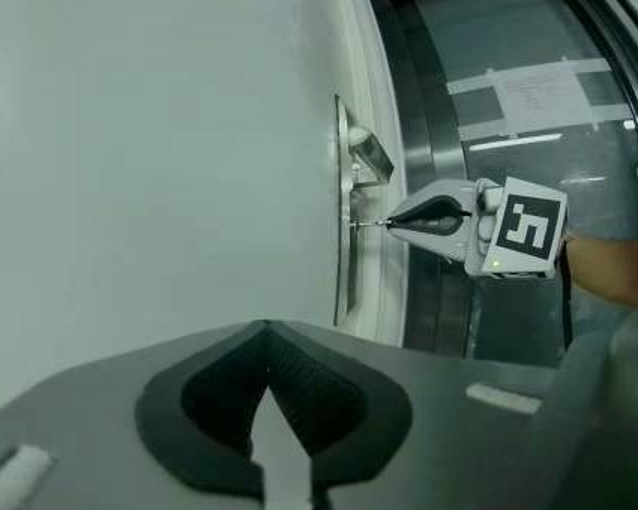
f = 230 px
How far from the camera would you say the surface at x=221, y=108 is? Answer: I'd say 13.0cm.
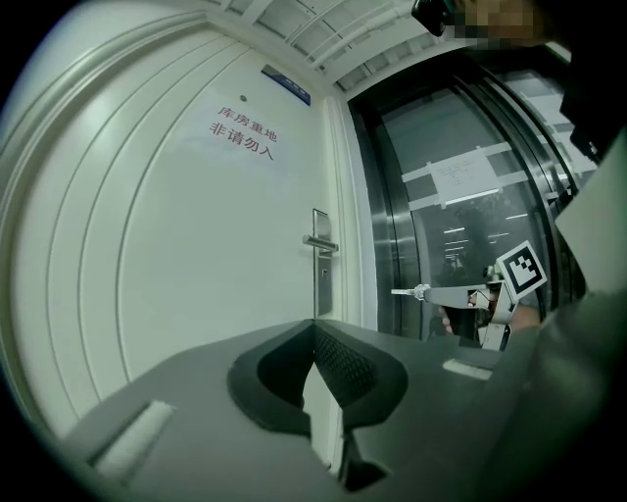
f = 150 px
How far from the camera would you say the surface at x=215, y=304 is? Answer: I'd say 23.8cm.
